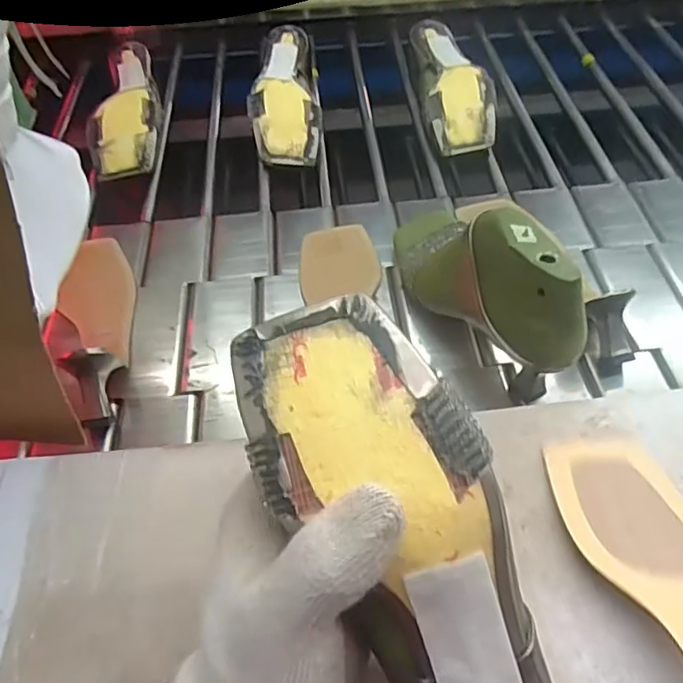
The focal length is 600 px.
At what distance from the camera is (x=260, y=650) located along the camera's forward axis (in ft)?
0.666

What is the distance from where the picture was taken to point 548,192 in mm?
625

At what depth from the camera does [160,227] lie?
62.3 centimetres

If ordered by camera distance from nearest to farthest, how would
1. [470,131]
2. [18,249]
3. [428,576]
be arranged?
[428,576] < [18,249] < [470,131]

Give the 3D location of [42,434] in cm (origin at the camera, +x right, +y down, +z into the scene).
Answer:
(-19.8, 6.2, 39.4)

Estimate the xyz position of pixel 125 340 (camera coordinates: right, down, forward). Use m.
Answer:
(-0.188, -0.001, 0.519)

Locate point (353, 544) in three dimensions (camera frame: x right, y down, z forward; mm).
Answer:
(4, 65, 190)

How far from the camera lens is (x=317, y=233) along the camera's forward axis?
585 mm

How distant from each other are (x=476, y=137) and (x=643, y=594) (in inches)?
20.15

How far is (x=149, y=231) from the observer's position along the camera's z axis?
2.036ft

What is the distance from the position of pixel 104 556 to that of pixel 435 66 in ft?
2.133

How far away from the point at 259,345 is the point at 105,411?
268 millimetres

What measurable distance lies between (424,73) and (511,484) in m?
0.562

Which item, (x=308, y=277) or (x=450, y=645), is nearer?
(x=450, y=645)

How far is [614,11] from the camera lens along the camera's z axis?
924 mm

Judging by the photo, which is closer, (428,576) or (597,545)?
(428,576)

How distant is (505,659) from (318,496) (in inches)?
3.57

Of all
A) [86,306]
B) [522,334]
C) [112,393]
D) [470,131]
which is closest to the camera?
[522,334]

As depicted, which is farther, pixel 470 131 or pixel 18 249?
pixel 470 131

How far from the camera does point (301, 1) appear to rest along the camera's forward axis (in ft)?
2.923

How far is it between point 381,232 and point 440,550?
0.440 metres

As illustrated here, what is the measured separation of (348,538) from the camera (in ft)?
0.627

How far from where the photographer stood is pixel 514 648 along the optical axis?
0.220 metres
